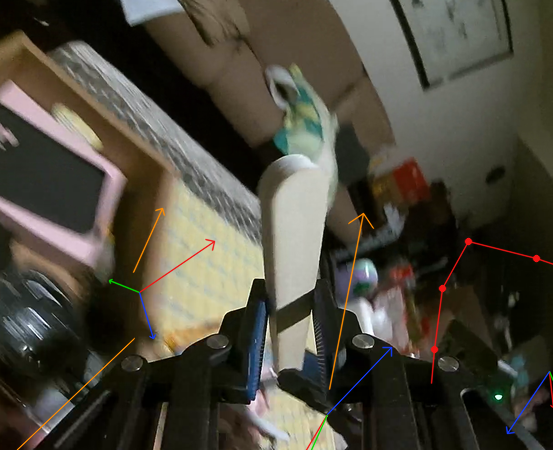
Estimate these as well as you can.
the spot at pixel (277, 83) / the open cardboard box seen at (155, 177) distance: 99 cm.
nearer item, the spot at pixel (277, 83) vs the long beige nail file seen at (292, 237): The long beige nail file seen at (292, 237).
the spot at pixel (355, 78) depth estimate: 148 cm.
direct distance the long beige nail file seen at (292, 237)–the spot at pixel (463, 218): 387 cm.
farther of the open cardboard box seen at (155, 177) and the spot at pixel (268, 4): The spot at pixel (268, 4).
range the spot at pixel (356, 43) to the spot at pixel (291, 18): 52 cm.
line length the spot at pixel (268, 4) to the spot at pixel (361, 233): 142 cm.
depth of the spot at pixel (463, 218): 309 cm.
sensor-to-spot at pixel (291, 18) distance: 114 cm.
